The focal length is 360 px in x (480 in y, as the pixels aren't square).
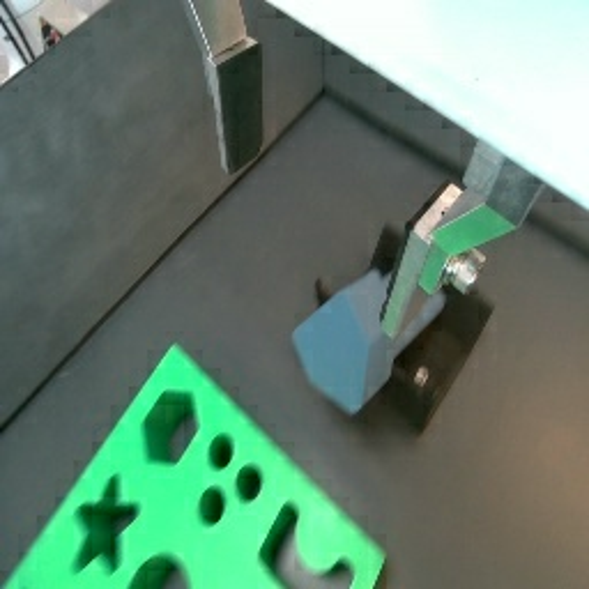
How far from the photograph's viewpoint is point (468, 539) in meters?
0.284

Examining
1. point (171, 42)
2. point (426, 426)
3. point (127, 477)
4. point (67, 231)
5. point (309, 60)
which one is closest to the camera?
point (127, 477)

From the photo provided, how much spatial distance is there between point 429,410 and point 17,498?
0.407 meters

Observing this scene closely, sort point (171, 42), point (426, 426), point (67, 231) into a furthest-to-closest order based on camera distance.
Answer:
point (171, 42) → point (67, 231) → point (426, 426)

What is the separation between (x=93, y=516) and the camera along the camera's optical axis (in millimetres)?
308

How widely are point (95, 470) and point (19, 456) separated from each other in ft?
0.474

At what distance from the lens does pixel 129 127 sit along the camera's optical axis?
0.431 meters

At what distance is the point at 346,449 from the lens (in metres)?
0.328

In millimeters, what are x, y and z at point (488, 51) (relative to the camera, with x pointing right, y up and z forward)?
(37, 34, 65)

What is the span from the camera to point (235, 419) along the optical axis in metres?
0.306

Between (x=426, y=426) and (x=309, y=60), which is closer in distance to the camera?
(x=426, y=426)

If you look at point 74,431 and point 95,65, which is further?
point 95,65

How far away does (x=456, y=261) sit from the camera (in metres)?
0.105

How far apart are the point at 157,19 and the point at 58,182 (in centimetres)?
18.9

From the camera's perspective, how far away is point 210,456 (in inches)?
11.86

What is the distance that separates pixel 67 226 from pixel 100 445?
7.49 inches

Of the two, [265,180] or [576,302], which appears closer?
[576,302]

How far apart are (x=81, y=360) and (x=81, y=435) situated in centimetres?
7.2

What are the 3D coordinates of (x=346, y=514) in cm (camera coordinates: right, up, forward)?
(5.0, -13.9, 30.6)

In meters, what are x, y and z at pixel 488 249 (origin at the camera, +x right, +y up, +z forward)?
(0.217, 0.038, 0.385)

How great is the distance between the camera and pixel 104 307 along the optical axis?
0.435 meters

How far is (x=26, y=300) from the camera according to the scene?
0.400 meters

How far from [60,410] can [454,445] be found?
16.07 inches
